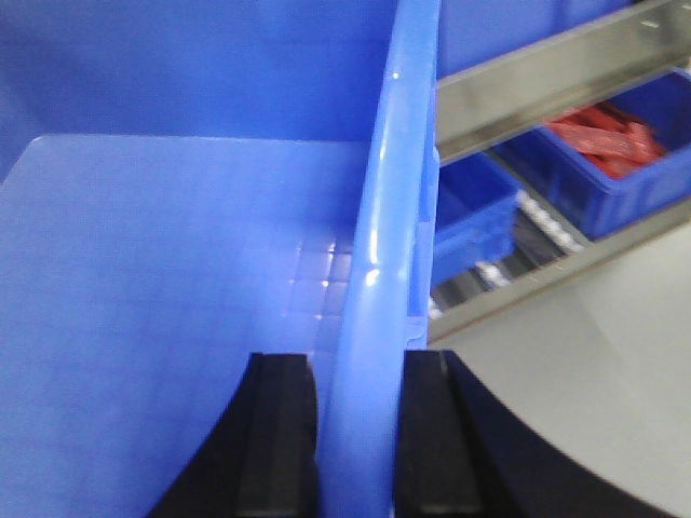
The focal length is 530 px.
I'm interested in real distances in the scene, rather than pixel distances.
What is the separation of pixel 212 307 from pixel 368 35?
18.0 centimetres

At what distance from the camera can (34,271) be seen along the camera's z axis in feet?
1.141

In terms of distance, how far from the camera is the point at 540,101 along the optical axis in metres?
0.563

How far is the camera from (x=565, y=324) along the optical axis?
3.975 feet

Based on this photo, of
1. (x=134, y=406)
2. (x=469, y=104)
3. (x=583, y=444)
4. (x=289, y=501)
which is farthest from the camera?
(x=583, y=444)

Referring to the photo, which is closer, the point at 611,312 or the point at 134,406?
the point at 134,406

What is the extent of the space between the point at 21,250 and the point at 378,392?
13.35 inches

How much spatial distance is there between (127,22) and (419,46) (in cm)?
20.7

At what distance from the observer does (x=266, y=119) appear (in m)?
0.365

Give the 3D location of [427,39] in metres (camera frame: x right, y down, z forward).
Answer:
(0.030, -0.073, 0.193)

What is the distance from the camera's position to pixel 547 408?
1.116 metres

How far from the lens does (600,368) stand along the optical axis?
1148 millimetres

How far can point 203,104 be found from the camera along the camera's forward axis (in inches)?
14.27

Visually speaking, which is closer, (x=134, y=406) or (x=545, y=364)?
(x=134, y=406)

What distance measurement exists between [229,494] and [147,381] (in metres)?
0.250

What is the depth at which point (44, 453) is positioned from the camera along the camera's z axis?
0.934 feet

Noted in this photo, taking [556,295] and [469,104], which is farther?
[556,295]

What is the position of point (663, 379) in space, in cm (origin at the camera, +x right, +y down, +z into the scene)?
(66.2, 28.8, 112.0)

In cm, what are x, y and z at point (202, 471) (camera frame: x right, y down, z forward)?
(-2.1, 3.3, 7.8)

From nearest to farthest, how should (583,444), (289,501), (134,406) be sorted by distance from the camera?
1. (289,501)
2. (134,406)
3. (583,444)

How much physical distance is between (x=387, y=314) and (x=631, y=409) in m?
1.179

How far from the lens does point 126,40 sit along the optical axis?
1.066 feet

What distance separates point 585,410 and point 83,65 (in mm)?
1106
